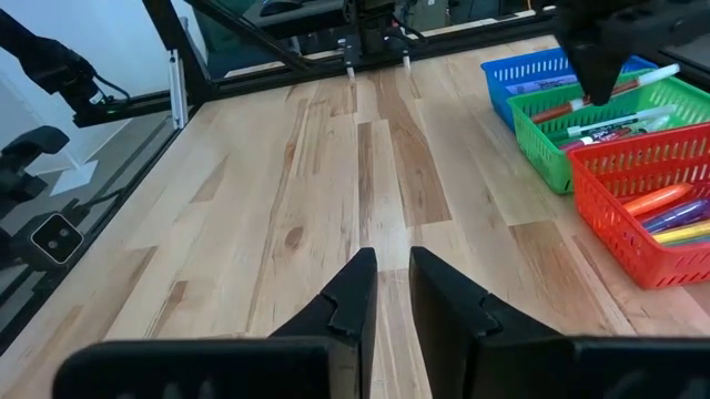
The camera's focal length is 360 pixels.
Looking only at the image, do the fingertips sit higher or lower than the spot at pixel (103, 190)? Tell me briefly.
In the image, the fingertips appear lower than the spot at pixel (103, 190).
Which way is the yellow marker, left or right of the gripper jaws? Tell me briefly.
Should be right.
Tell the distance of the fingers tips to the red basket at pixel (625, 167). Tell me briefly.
28.1 centimetres.
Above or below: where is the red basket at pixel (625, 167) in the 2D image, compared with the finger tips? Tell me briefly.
The red basket at pixel (625, 167) appears above the finger tips in the 2D image.
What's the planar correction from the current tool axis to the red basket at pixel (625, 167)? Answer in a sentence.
You'd move 20.5 centimetres right and 2.2 centimetres down.
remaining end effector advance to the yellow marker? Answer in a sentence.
The yellow marker is 14.2 centimetres ahead.
